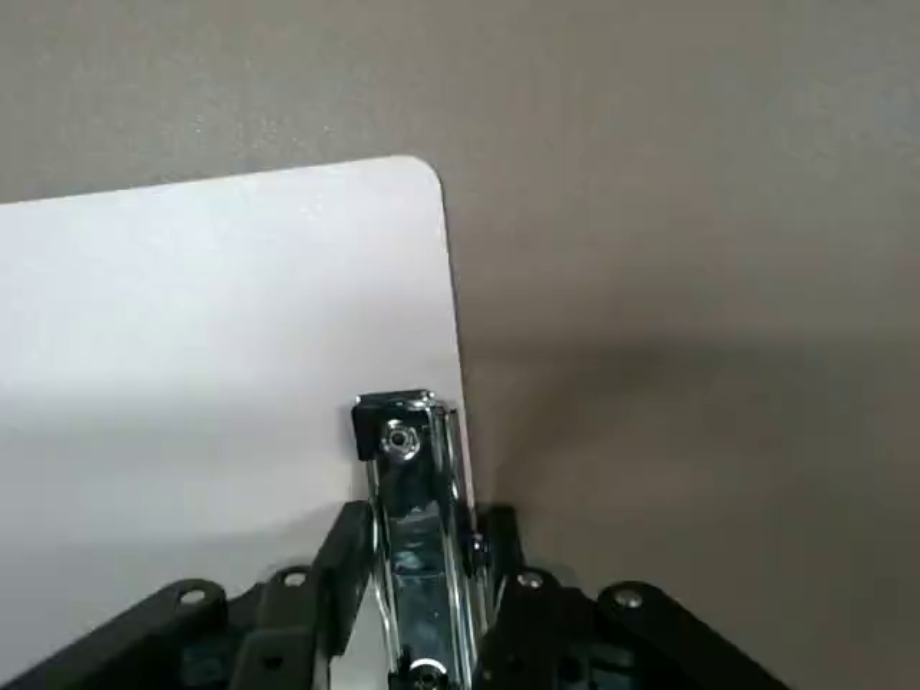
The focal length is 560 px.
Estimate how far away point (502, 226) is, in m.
0.146
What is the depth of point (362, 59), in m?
0.141
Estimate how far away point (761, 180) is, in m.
0.142
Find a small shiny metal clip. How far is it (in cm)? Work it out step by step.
Position in the image: (429, 574)
Edge pixels: (375, 547), (476, 534)
Span in the image = √((476 - 375)² + (547 - 534)²) = 102 px
Actual span ≈ 2.6 cm
Distance = focal length · actual span / span in the image = 560 · 2.6 / 102 = 14.3 cm
